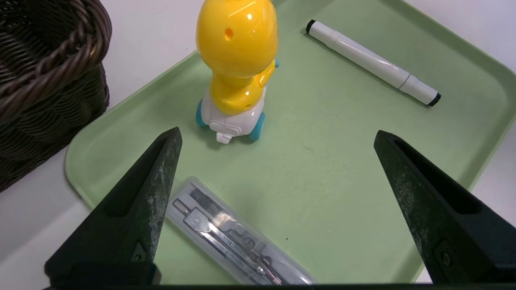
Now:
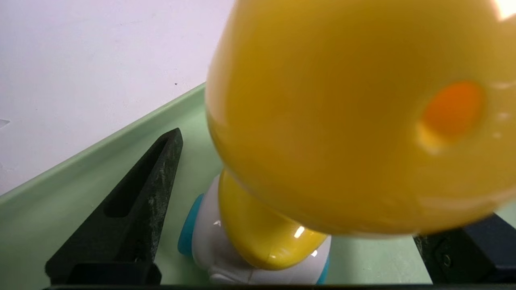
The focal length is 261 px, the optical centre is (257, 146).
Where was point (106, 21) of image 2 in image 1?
[143, 14]
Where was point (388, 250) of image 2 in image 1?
[305, 125]
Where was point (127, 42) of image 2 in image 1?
[157, 26]
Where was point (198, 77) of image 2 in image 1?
hidden
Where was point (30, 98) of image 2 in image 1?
[114, 62]
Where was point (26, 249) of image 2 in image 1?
[129, 128]
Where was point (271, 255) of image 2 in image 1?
[228, 102]
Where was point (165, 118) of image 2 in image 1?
[184, 66]
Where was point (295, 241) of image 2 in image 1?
[238, 98]
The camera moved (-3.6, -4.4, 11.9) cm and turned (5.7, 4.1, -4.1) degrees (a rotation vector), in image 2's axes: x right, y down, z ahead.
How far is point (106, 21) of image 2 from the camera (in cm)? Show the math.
Same point in image 1: (143, 14)
Lens distortion: small
Corrected for the turn = (143, 14) rotated by (-5.7, -4.1, 4.1) degrees = (135, 33)
Shift in x = 135 − 106 = 29 px
Pixels from centre = 135 − 257 = -122 px
Depth = (focal length × move right − pixels from centre × move ahead) ÷ shift = (261 × (-3.6) − (-122) × 11.9) ÷ 29 = (-939.6 − (-1451.8)) ÷ 29 = 512.2 ÷ 29 = 17.7 cm
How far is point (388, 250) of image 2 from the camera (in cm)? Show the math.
Same point in image 1: (305, 125)
Lens distortion: small
Corrected for the turn = (305, 125) rotated by (-5.7, -4.1, 4.1) degrees = (286, 154)
Shift in x = 286 − 388 = -102 px
Pixels from centre = 286 − 257 = 29 px
Depth = (focal length × move right − pixels from centre × move ahead) ÷ shift = (261 × (-3.6) − 29 × 11.9) ÷ (-102) = (-939.6 − 345.1) ÷ (-102) = -1284.7 ÷ (-102) = 12.6 cm
